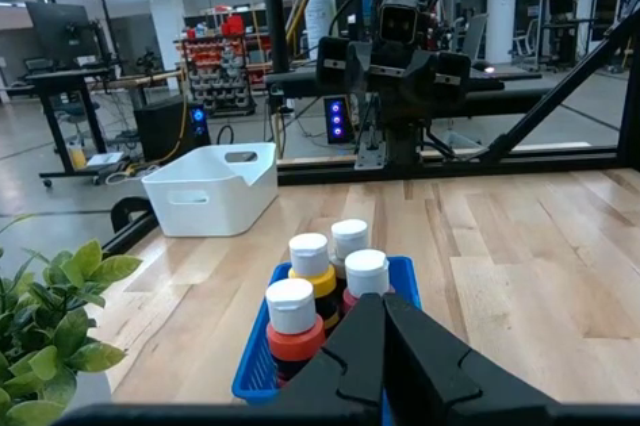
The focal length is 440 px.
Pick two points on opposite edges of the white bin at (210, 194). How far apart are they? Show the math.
Actual size ≈ 18.6 cm
Edges: (149, 197), (276, 185)
Apparent size = √((276 - 149)² + (197 - 185)²) = 128 px
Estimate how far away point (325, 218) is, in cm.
61.1
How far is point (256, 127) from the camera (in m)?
4.83
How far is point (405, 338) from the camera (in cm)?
8.0
